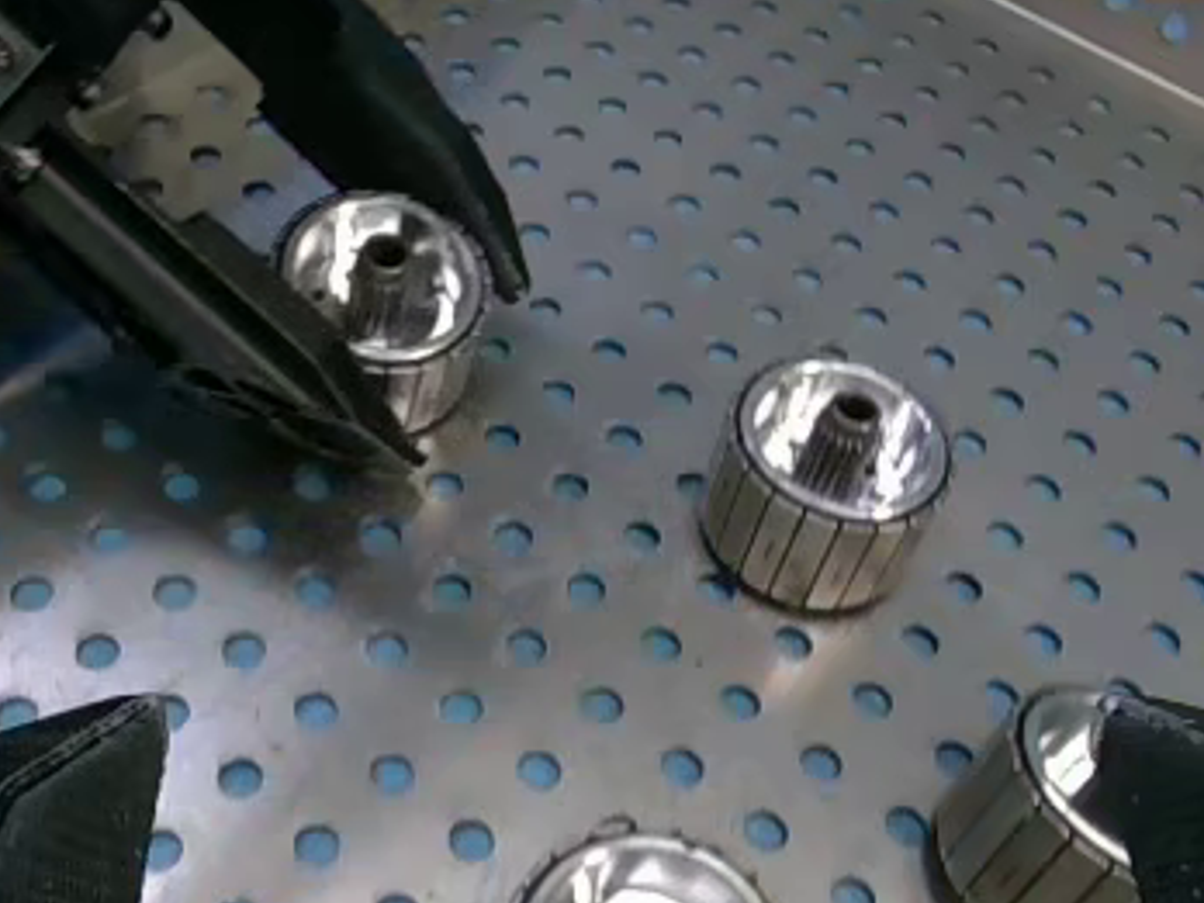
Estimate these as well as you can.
Q: is the metal roller @ (828, 472) thinner than 0.01 metres across
A: No
Q: In this picture, how far from the camera is the metal roller @ (828, 472), in m?
A: About 0.210 metres
